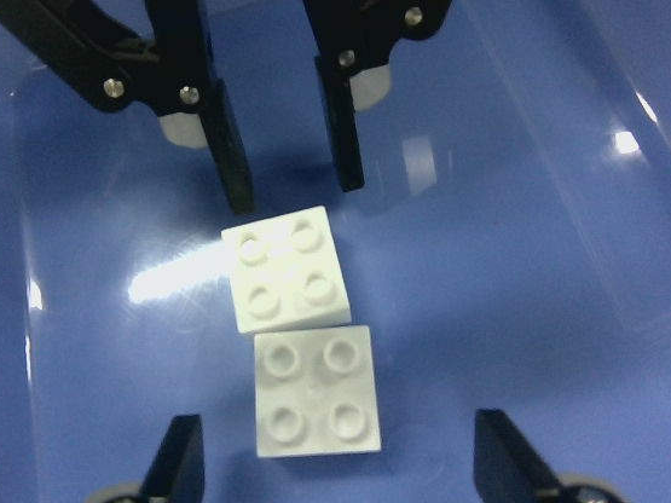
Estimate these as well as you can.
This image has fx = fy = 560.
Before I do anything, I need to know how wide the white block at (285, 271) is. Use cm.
3.0 centimetres
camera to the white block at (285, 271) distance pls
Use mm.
156 millimetres
